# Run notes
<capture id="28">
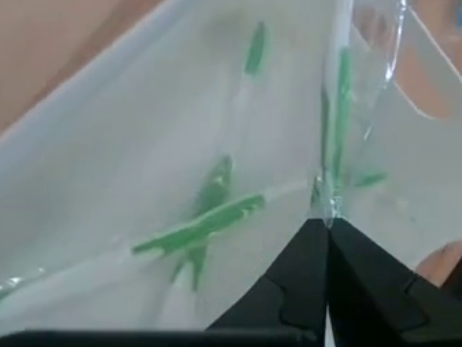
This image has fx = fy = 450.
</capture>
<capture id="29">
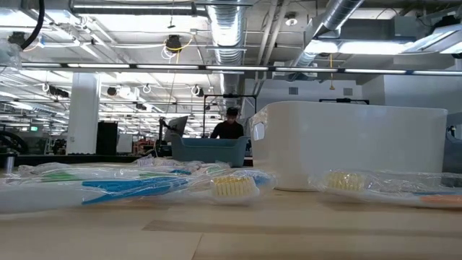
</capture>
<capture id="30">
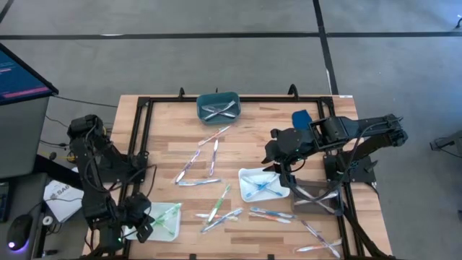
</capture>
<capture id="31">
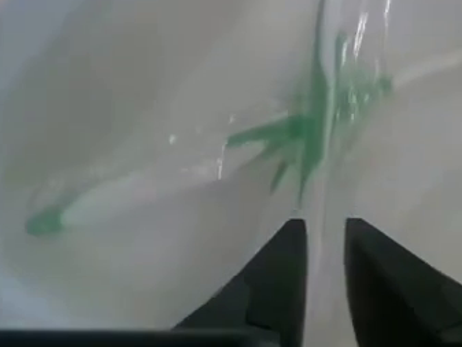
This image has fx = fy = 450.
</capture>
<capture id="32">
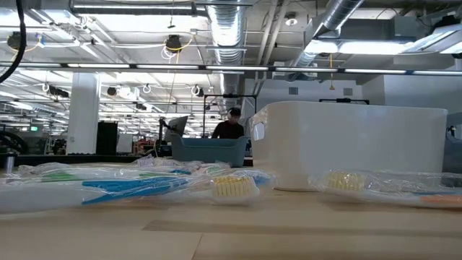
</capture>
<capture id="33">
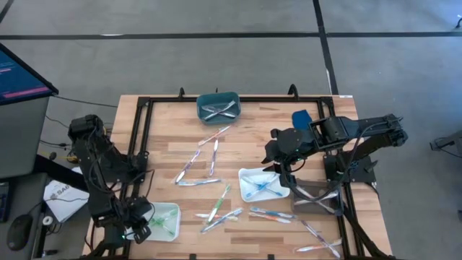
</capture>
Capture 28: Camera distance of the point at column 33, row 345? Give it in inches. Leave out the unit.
1.5
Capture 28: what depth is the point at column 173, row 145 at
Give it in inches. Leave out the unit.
8.0
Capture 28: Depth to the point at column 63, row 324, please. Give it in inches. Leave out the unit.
7.4
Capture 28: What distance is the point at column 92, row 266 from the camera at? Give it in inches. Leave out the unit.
7.5
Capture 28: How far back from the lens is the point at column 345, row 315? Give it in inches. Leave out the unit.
3.2
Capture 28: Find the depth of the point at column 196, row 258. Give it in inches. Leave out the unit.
8.0
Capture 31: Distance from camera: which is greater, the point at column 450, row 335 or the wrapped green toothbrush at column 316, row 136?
wrapped green toothbrush at column 316, row 136
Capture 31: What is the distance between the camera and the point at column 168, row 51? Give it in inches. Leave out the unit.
5.7
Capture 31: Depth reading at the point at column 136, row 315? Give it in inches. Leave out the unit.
6.8
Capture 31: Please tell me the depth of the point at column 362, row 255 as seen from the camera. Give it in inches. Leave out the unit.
3.3
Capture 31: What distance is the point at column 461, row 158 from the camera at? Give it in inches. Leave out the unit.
6.7
